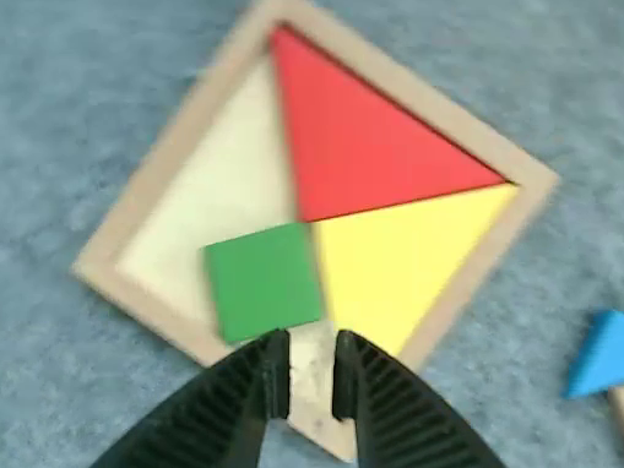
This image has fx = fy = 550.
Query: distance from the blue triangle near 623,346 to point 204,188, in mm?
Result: 152 millimetres
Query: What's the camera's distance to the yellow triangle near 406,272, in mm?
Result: 185 millimetres
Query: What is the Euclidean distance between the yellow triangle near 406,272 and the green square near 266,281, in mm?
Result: 47 millimetres
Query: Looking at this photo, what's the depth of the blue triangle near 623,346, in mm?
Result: 179 millimetres
